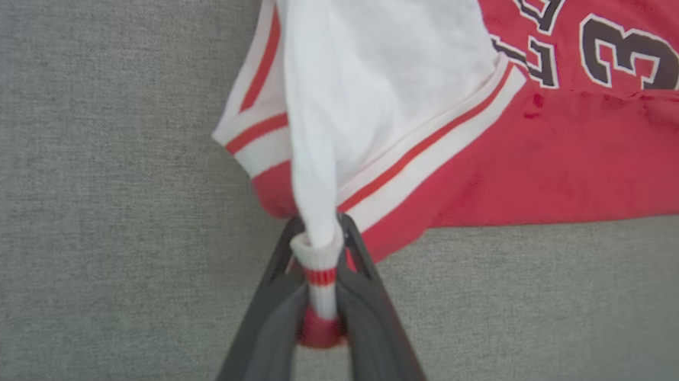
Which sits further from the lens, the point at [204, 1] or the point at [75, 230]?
point at [204, 1]
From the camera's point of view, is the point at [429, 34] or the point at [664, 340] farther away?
point at [664, 340]
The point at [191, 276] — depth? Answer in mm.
139
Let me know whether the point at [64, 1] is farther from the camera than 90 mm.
Yes.
